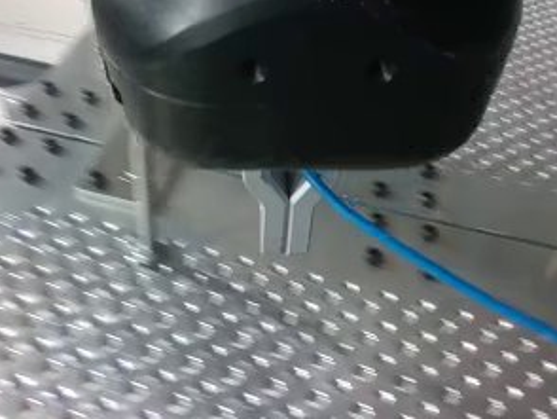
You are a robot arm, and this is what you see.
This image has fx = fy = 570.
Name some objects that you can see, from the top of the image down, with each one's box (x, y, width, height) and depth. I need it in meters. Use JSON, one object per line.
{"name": "black bolt", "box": [44, 138, 20, 17], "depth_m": 0.374}
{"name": "black bolt", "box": [421, 163, 17, 17], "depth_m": 0.391}
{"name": "black bolt", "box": [19, 167, 23, 19], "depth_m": 0.349}
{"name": "black bolt", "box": [89, 171, 19, 19], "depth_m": 0.348}
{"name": "black bolt", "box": [373, 182, 17, 17], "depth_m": 0.373}
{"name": "black bolt", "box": [419, 191, 17, 18], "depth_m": 0.370}
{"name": "black bolt", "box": [421, 224, 19, 19], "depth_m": 0.346}
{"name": "black bolt", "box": [366, 246, 19, 21], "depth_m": 0.325}

